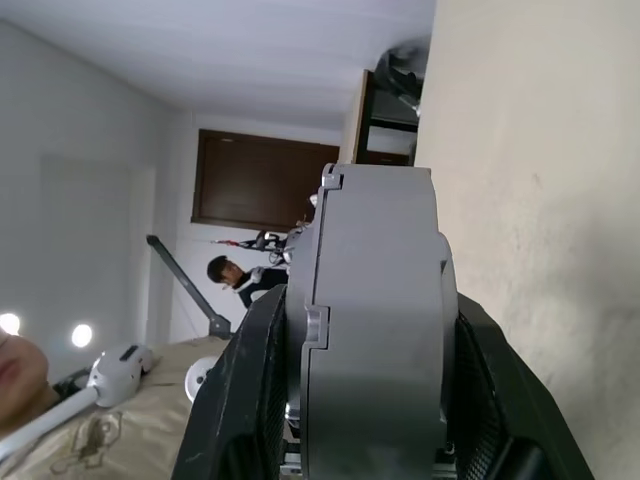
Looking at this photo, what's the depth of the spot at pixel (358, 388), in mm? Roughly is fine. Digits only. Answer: 70
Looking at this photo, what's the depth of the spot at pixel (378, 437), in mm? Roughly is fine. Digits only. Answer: 70
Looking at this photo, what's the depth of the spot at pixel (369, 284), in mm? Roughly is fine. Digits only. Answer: 74
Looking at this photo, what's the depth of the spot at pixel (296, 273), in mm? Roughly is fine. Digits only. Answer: 79
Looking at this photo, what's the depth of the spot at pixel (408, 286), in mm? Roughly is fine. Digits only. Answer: 74
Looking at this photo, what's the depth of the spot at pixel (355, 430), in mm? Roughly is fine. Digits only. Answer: 70
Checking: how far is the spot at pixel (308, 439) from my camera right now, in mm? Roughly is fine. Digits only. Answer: 71
